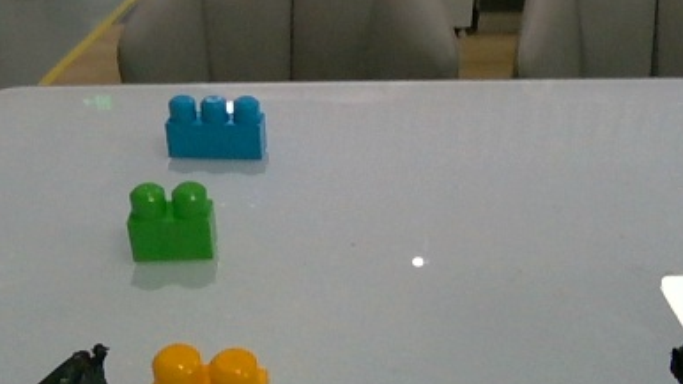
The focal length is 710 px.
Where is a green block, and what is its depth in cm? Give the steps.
Position in the image: (174, 229)
Edges: (127, 223), (212, 219)
Apparent size = √((212 - 127)² + (223 - 219)²) = 85 px
True size ≈ 6.4 cm
Depth = focal length × true size / apparent size = 710 × 6.4 / 85 = 53.5 cm
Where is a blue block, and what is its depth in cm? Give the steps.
Position in the image: (209, 135)
Edges: (167, 127), (264, 127)
Apparent size = 264 - 167 = 97 px
True size ≈ 9.7 cm
Depth = focal length × true size / apparent size = 710 × 9.7 / 97 = 71.0 cm
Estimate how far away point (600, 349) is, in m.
0.462
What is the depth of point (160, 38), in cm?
100.1
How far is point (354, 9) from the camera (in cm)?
101.3
